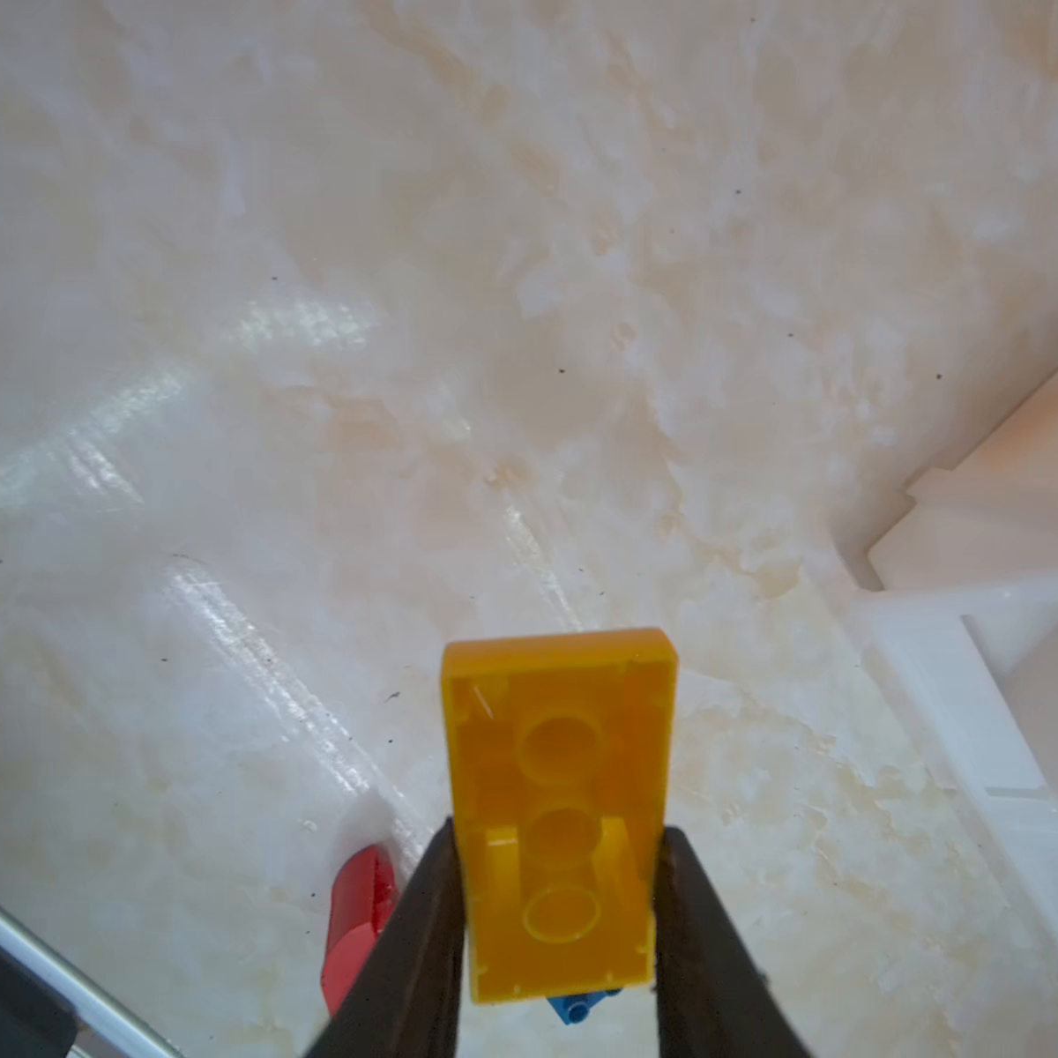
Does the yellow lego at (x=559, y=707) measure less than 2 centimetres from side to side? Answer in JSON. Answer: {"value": false}
